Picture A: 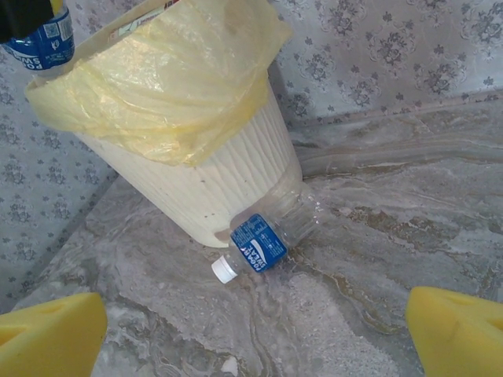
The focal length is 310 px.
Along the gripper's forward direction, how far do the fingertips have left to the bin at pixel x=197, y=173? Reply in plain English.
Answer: Along where the gripper points, the separation between its tips and the bin at pixel x=197, y=173 is 24.9 centimetres.
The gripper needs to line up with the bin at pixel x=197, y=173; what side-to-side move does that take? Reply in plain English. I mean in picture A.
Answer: The lateral offset of the bin at pixel x=197, y=173 from the gripper fingertips is 6.1 centimetres left.
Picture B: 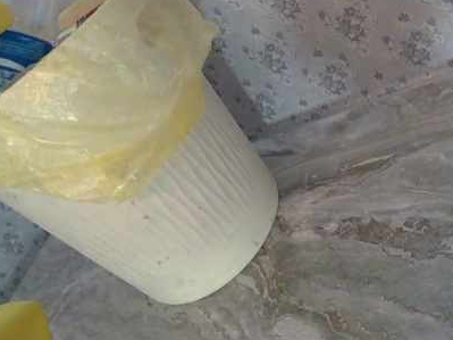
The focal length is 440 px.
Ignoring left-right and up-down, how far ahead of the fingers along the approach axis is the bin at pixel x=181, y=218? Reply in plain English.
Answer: In the gripper's forward direction, the gap from the tips to the bin at pixel x=181, y=218 measures 29.2 centimetres.
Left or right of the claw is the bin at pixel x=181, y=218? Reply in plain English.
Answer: Aligning the TCP with the bin at pixel x=181, y=218 requires a shift to the left.
